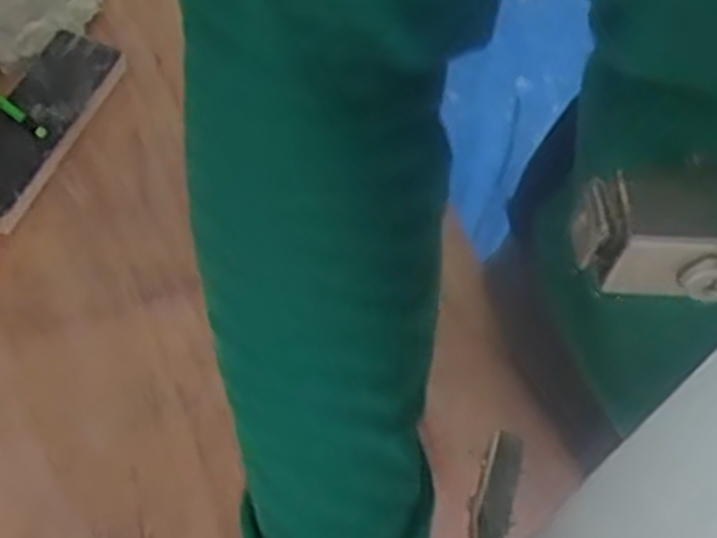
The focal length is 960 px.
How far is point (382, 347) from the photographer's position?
14.17 inches

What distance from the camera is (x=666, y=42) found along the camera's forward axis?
0.250 meters

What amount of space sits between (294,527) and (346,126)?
0.493ft

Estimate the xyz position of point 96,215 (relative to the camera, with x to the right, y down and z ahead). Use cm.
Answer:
(-19.3, -3.9, 69.5)

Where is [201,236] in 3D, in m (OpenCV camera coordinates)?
(-0.060, -0.013, 0.364)

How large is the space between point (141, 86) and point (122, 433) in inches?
12.01

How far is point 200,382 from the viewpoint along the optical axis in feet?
2.016

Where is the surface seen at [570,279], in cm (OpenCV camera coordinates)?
(8.6, 0.4, 40.5)

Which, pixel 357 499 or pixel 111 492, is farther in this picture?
pixel 111 492

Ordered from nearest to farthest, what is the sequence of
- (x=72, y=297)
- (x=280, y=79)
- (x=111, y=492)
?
(x=280, y=79), (x=111, y=492), (x=72, y=297)

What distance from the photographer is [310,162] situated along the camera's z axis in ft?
1.102

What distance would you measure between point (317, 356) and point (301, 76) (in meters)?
0.100

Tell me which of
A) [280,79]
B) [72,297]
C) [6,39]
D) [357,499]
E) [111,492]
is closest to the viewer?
[280,79]

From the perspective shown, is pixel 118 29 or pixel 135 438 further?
pixel 118 29

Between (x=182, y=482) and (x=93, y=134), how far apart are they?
287 millimetres

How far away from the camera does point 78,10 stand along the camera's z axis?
2.532 feet

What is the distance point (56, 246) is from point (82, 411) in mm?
135

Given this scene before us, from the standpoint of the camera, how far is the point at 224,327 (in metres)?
0.361

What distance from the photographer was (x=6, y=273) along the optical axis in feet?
2.109

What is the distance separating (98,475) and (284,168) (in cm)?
32.1

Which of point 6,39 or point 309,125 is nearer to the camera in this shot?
point 309,125

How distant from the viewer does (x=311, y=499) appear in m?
0.354

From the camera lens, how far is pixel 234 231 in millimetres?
354
